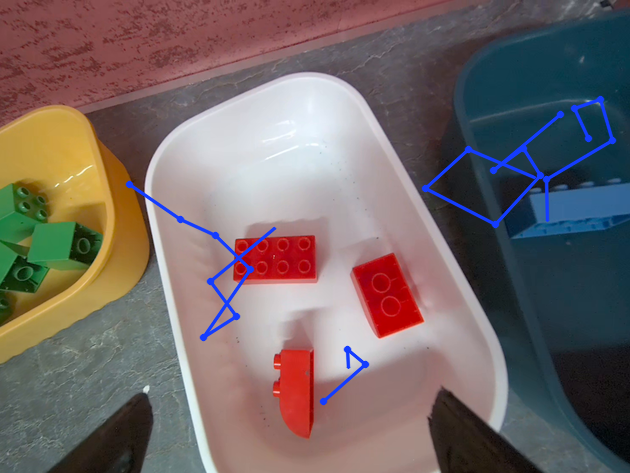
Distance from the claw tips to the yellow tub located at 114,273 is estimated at 18 centimetres.
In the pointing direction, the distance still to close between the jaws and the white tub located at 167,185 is 15 centimetres.
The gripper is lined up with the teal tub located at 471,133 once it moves 11 centimetres to the right and 7 centimetres up.
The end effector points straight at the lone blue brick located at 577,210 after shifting 19 centimetres to the right and 3 centimetres up.
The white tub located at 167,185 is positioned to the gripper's left.
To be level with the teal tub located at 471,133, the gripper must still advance 12 centimetres.
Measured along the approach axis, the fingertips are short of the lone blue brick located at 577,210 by 11 centimetres.
